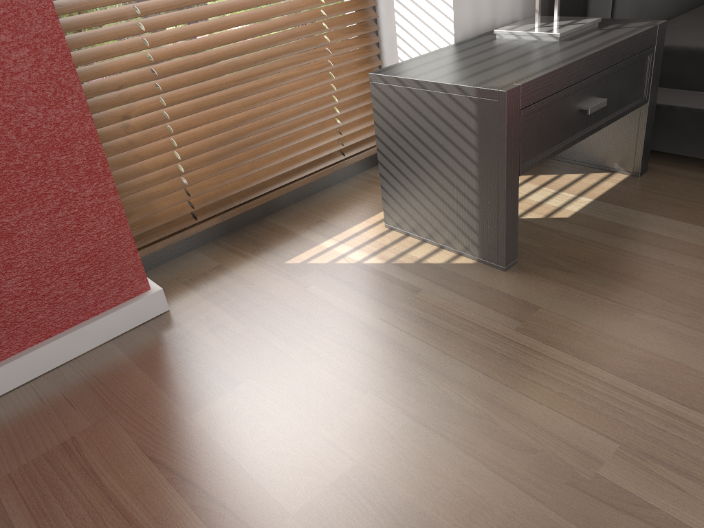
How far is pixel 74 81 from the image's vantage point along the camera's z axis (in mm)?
1180

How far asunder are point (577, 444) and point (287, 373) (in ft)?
1.79

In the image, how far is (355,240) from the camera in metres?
1.65

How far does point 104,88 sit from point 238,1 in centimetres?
42

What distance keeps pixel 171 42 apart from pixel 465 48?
29.1 inches

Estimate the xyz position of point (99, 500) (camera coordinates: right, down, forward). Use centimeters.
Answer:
(-41, 38, 99)

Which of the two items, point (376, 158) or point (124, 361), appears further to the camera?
point (376, 158)

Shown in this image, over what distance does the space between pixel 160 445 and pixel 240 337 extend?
312 millimetres

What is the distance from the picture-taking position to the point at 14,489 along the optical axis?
1.03 m

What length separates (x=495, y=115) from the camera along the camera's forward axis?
1.26 m

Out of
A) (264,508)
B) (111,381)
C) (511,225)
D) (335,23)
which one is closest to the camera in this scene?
(264,508)

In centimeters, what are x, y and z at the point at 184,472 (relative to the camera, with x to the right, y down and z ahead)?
(-28, 35, 101)

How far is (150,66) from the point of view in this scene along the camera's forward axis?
1.46m

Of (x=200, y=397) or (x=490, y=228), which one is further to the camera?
(x=490, y=228)

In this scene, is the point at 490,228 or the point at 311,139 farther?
the point at 311,139

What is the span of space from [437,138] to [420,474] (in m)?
0.77

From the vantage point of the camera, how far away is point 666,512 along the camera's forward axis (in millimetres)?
847

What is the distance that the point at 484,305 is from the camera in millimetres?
1320

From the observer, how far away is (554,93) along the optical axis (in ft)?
4.39

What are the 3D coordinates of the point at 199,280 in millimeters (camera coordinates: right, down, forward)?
(-391, 41, 1565)

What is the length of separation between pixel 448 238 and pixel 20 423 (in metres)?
1.01

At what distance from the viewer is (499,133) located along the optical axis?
127 centimetres

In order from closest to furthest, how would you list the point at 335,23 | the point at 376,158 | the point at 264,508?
the point at 264,508
the point at 335,23
the point at 376,158
